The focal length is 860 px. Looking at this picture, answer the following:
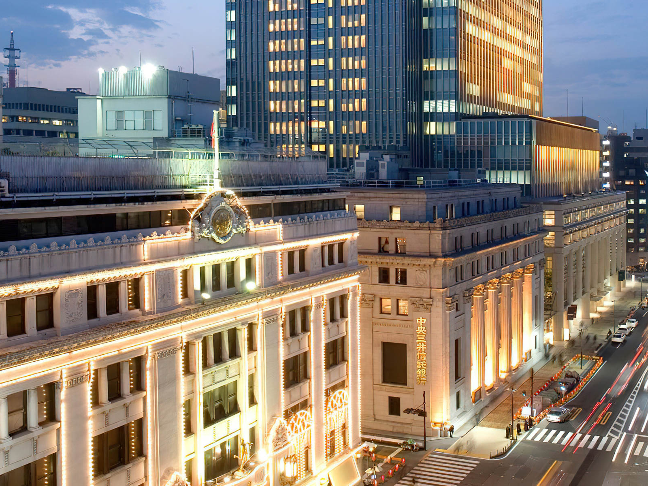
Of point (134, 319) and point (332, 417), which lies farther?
point (332, 417)

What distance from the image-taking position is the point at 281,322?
208 feet

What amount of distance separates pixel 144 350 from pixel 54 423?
747 centimetres

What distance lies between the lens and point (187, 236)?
53647 mm

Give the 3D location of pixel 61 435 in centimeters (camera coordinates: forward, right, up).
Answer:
(4355, -1322, -971)

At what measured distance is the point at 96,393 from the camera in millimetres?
46508

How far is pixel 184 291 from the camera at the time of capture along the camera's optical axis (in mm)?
54057

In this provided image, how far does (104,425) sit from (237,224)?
17219 mm

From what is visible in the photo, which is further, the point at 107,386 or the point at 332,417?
the point at 332,417

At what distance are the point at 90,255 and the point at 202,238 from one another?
1037 centimetres

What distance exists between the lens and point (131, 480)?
48835 millimetres

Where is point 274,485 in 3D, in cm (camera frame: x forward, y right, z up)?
(6283, -359, -1765)

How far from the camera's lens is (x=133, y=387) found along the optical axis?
49178 millimetres

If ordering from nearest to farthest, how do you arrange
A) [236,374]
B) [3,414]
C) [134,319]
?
[3,414] < [134,319] < [236,374]

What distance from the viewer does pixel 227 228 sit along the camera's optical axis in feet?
188

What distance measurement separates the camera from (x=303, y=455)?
66.7 metres

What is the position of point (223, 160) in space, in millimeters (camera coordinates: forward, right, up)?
(59847, -6977, 5712)

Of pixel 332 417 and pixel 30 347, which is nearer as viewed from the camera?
pixel 30 347

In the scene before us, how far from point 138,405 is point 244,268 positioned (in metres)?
14.1

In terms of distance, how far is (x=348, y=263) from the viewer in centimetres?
7435

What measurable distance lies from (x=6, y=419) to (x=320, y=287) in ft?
104

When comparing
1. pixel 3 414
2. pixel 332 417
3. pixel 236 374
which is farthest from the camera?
pixel 332 417

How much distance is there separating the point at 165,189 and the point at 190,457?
16.8m
